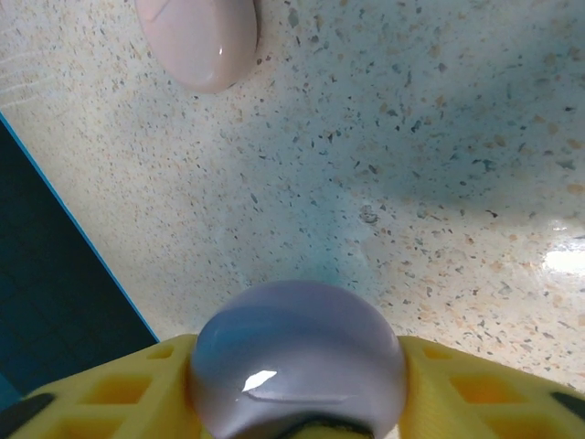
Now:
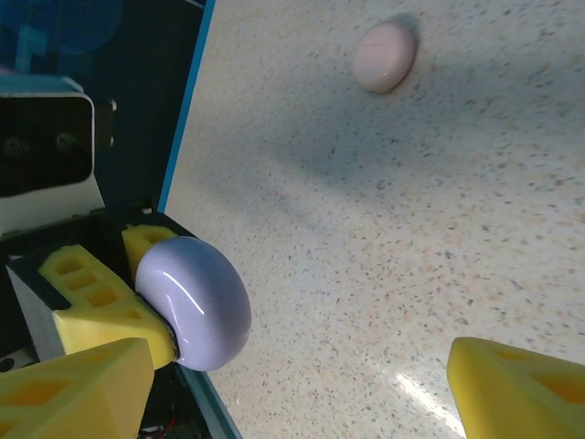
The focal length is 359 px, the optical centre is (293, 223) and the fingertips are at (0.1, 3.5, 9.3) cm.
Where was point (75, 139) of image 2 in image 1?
out of view
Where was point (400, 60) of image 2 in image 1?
[228, 8]
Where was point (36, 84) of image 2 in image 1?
out of view
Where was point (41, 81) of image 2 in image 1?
out of view
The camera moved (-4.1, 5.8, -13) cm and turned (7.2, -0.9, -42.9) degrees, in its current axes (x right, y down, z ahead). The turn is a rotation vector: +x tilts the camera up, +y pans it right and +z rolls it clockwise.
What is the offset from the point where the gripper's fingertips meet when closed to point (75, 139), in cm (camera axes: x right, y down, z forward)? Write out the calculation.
Match in image 1: out of view, so can't triangulate
Estimated depth ~ 15.4 cm
Right of the camera = (x - centre x) * depth / focal length = (75 - 293) * 15.4 / 359 = -9.4 cm
Down from the camera = (y - centre y) * depth / focal length = (139 - 223) * 15.4 / 359 = -3.6 cm
From the fingertips = (right, down, depth) - fingertips = (-9.4, -3.6, 15.4) - (0.1, 3.5, 9.3) = (-9.5, -7.1, 6.1) cm
Would closing now pinch that exact spot? no
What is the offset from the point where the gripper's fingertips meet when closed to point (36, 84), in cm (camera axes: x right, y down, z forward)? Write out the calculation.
Match in image 1: out of view, so can't triangulate
Estimated depth ~ 14.4 cm
Right of the camera ~ -10.5 cm
Down from the camera ~ -5.6 cm
From the fingertips = (right, down, depth) - fingertips = (-10.5, -5.6, 14.4) - (0.1, 3.5, 9.3) = (-10.6, -9.1, 5.1) cm
Would closing now pinch that exact spot? no
